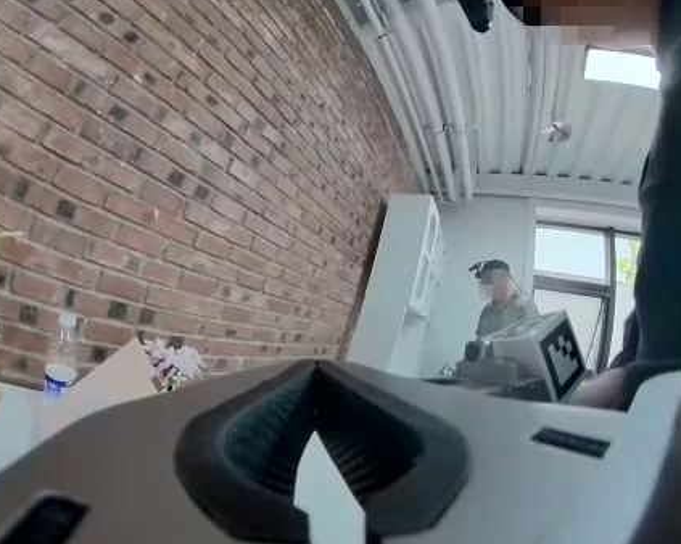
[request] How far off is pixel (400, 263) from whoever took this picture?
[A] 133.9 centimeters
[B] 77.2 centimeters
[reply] A
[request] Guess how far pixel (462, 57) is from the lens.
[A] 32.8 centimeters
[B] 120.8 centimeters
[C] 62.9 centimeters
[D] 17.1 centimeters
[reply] B
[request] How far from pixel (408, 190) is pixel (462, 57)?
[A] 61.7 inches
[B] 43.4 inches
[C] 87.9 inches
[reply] B
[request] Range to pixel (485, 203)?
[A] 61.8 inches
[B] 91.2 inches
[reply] B
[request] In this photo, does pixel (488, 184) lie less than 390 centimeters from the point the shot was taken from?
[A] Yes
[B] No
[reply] A
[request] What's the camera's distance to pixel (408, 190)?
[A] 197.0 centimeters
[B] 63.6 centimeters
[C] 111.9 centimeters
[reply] A
